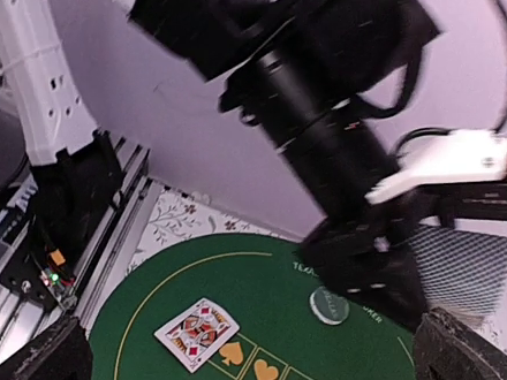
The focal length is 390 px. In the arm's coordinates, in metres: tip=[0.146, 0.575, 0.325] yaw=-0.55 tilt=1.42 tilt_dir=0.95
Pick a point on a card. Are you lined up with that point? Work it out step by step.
Card: pixel (201, 329)
Where the gripper would land, going straight down: below the image
Offset right in the image ≈ 0.077 m
Offset up in the image ≈ 0.163 m
Image right, in the arm's axes = (cos(yaw), sin(yaw)) = (cos(-0.55), sin(-0.55)) = (0.853, -0.523)
Image up, in the arm's axes = (-sin(yaw), cos(yaw)) = (0.523, 0.853)
Move = offset right × image right + offset up × image up = 0.077 × (0.853, -0.523) + 0.163 × (0.523, 0.853) = (0.151, 0.099) m
New position = tip + move = (0.146, 0.575) + (0.151, 0.099) = (0.297, 0.674) m
Length of the move = √(0.151² + 0.099²) = 0.181 m
Lined up (within 0.02 m)? 0.181 ≥ 0.02, so no
